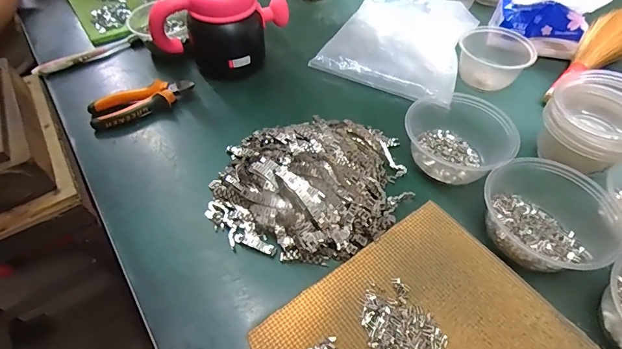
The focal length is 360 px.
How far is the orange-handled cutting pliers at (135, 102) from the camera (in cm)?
54.6
